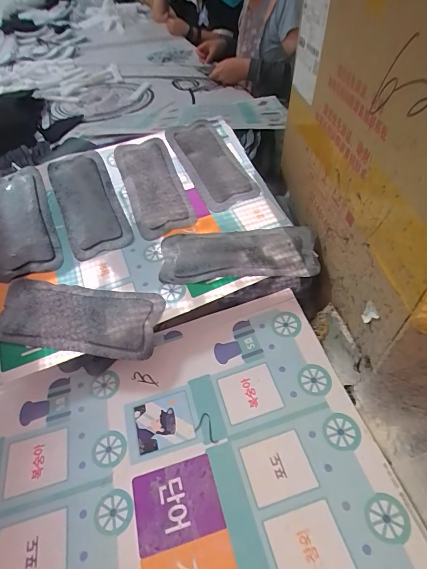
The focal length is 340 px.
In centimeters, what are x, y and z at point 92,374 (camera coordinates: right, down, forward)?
(-16.3, 12.1, 45.7)

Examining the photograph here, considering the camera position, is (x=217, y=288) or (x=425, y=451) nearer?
(x=425, y=451)

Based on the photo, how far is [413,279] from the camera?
0.962 feet

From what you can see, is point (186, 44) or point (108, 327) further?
point (186, 44)

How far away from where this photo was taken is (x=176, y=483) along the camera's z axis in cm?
36.7

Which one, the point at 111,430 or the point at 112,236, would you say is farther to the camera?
the point at 112,236

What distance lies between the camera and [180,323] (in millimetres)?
509

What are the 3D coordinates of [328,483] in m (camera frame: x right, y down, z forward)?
(0.119, 0.207, 0.352)

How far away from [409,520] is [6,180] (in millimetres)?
732

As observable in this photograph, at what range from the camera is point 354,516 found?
0.33 meters

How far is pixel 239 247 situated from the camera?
503mm

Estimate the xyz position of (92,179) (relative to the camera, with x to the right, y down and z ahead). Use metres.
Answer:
(-0.217, -0.188, 0.607)

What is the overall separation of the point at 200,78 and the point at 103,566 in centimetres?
137.0

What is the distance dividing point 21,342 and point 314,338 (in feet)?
1.28

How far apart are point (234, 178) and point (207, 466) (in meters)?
0.45

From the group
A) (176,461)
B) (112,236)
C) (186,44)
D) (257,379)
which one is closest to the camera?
(176,461)

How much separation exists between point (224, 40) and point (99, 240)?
1.25m

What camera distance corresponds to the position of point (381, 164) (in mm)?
338

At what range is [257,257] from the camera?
48.7cm

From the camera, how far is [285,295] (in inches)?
19.89

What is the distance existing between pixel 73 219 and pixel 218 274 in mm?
265

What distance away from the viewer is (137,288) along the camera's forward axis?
49.2 centimetres

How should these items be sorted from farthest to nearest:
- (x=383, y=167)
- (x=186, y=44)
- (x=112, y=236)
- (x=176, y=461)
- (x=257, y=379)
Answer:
(x=186, y=44), (x=112, y=236), (x=257, y=379), (x=176, y=461), (x=383, y=167)
